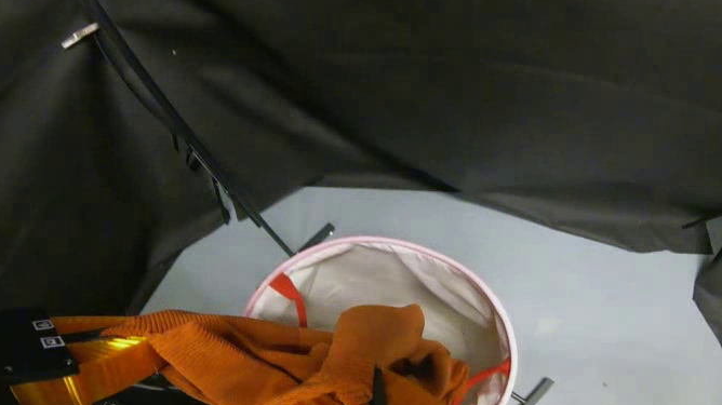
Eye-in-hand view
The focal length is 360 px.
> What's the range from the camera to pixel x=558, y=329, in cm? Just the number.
66.4
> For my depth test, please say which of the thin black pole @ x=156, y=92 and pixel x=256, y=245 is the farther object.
pixel x=256, y=245
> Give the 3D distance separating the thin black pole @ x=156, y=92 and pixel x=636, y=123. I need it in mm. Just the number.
902
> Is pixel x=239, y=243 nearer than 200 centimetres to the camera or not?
Yes
